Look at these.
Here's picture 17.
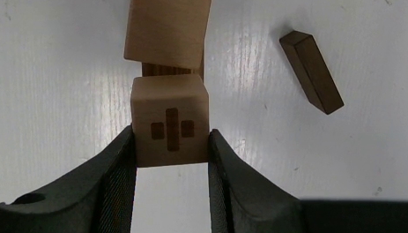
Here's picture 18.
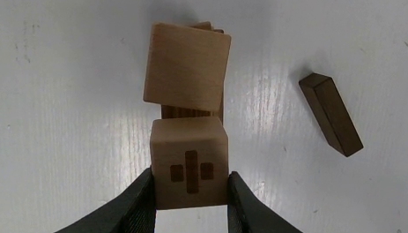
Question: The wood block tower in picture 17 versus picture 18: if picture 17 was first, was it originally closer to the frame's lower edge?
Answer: no

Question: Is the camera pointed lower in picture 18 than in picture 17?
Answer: no

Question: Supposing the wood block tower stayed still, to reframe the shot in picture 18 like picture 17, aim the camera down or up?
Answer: down

